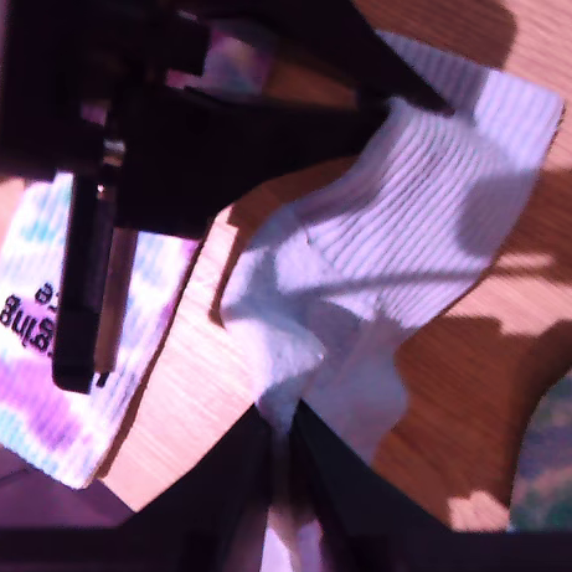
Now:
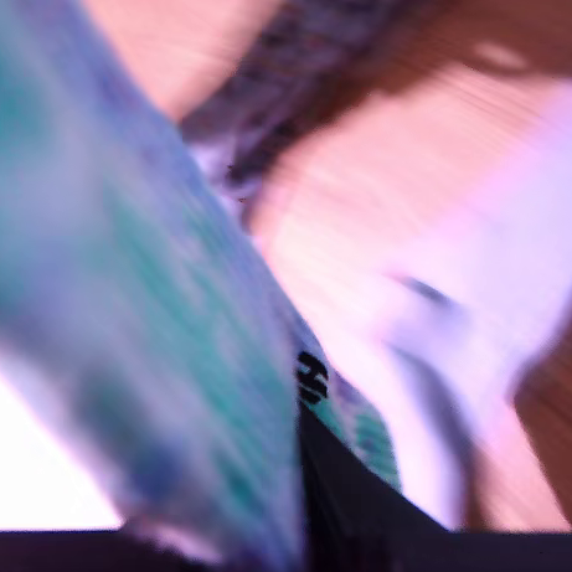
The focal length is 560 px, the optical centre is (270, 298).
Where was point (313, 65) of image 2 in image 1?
out of view
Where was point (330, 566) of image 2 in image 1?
on the gripper
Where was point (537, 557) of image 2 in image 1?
on the gripper
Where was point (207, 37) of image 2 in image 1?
out of view
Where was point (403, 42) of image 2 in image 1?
out of view
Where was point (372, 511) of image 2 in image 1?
on the gripper
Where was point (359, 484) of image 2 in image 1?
on the gripper
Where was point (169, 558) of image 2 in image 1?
on the gripper
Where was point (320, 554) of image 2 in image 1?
on the gripper
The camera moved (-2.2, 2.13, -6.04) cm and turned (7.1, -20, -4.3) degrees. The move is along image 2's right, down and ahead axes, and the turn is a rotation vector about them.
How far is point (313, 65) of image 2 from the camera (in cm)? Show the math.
Match in image 1: out of view, so can't triangulate
Estimated depth ≈ 31.4 cm
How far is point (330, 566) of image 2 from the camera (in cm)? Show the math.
Match in image 1: it moves with the camera, so can't triangulate
Estimated depth ≈ 8.2 cm
